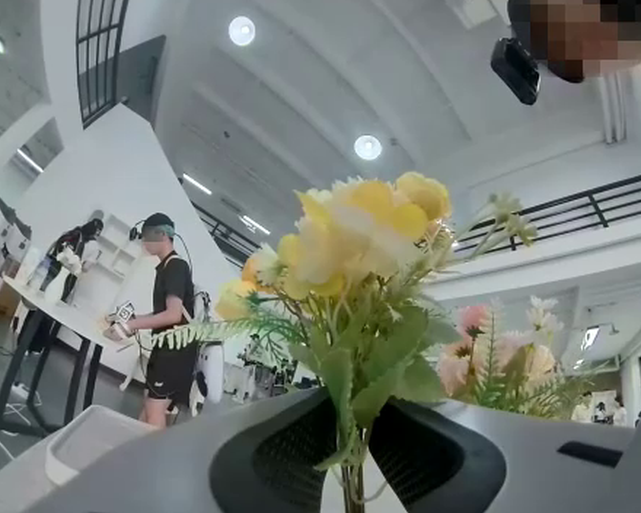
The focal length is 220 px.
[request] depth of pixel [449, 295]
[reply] 237.2 cm
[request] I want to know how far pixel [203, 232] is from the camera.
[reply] 320.0 cm
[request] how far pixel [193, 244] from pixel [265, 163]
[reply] 356.7 cm
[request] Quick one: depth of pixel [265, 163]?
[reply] 575.0 cm
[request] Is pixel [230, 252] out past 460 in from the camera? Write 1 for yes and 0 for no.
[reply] 0
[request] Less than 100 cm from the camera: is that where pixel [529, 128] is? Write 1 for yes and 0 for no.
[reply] 0
